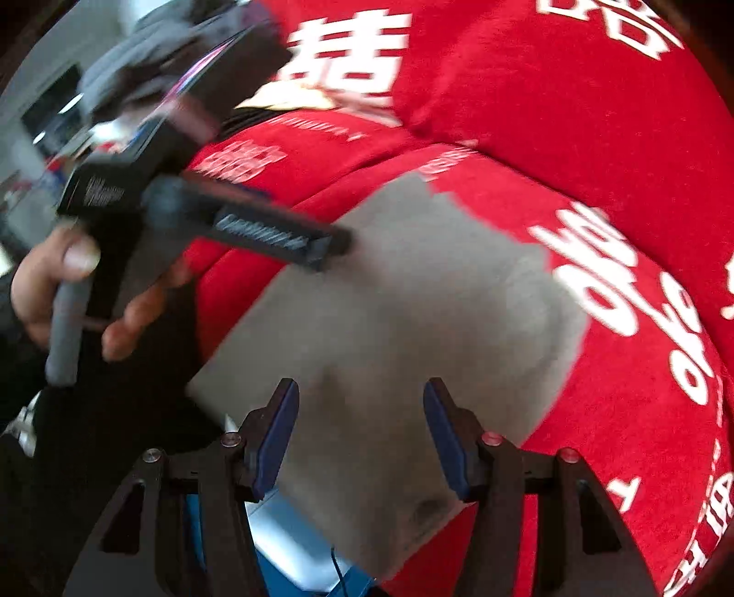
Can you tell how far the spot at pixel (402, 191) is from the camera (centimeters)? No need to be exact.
approximately 24 centimeters
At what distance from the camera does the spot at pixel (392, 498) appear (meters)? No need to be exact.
approximately 0.13 meters
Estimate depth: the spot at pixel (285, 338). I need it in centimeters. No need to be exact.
approximately 18 centimeters
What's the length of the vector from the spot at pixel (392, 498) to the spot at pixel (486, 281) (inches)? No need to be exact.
approximately 6 inches
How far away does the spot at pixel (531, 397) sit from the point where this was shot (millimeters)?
approximately 132 millimeters
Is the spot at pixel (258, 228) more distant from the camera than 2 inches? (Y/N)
Y
